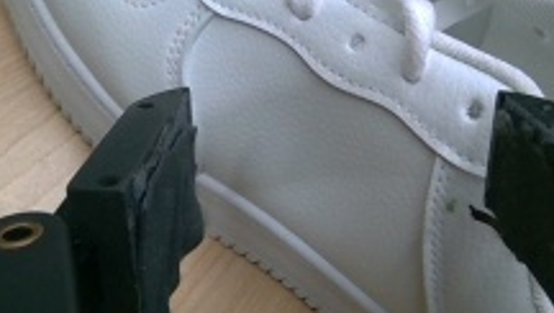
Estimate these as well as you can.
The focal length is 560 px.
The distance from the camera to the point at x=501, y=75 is 105 mm.
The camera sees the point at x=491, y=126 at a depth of 103 mm.
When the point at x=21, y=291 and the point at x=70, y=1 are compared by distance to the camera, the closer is the point at x=21, y=291.
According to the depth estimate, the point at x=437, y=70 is 123 mm from the camera.
